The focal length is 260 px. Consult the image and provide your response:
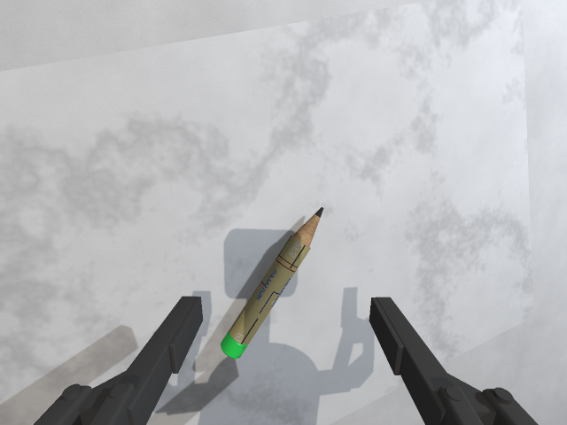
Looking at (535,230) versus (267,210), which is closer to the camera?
(267,210)

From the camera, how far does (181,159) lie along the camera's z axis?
0.15 metres

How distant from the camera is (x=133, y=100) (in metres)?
0.14

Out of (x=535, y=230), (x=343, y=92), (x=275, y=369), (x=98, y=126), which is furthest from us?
(x=535, y=230)

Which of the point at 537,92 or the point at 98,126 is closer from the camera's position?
the point at 98,126

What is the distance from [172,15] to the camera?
13.7cm

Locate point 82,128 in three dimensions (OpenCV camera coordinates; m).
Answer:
(-0.103, -0.043, 0.134)

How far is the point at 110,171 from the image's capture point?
14.1cm

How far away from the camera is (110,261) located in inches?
5.83

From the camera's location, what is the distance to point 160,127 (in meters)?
0.14

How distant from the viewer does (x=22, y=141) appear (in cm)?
12.9

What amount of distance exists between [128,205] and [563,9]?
0.35m

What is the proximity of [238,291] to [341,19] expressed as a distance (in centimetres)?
18.4

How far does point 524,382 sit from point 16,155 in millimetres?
459

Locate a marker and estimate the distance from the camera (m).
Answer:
(269,289), 0.161 m

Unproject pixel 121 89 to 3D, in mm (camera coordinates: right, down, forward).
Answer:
(-84, -64, 136)

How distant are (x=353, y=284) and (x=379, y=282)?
23mm

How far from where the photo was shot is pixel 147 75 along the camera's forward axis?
13.8 centimetres
